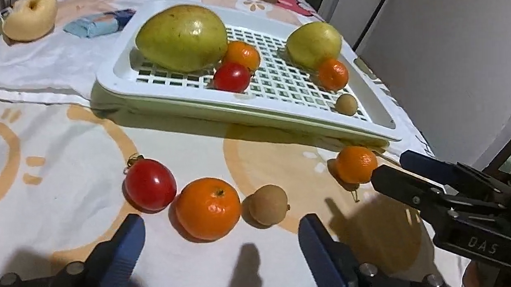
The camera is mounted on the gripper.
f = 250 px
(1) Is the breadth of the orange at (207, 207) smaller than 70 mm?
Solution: yes
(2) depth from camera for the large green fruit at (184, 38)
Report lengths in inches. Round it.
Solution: 8 in
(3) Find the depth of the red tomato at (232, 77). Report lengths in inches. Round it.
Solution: 8 in
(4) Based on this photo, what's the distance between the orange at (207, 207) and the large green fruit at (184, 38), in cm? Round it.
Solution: 14 cm
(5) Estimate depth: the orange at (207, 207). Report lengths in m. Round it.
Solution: 0.13 m
